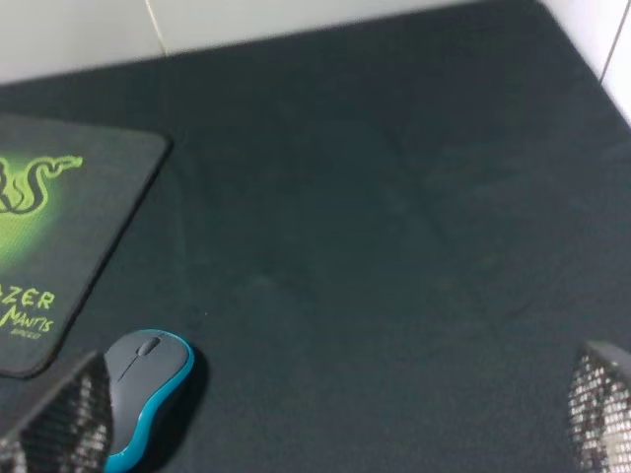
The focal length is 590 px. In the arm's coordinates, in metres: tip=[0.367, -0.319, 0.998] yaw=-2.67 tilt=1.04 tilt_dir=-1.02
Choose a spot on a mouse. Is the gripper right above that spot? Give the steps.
Mouse: pixel (150, 362)
Where the gripper would land: below the picture
Offset right in the picture ≈ -0.141 m
Offset up in the picture ≈ 0.125 m
Picture right, in the arm's axes = (cos(yaw), sin(yaw)) = (cos(-2.67), sin(-2.67)) = (-0.891, -0.454)
Picture up, in the arm's axes = (-sin(yaw), cos(yaw)) = (0.454, -0.891)
Move = offset right × picture right + offset up × picture up = -0.141 × (-0.891, -0.454) + 0.125 × (0.454, -0.891) = (0.182, -0.047) m
Target = tip + move = (0.367, -0.319) + (0.182, -0.047) = (0.549, -0.366) m
Distance to move = √(0.182² + (-0.047)²) = 0.188 m
Lined up (within 0.02 m)? 0.188 ≥ 0.02, so no
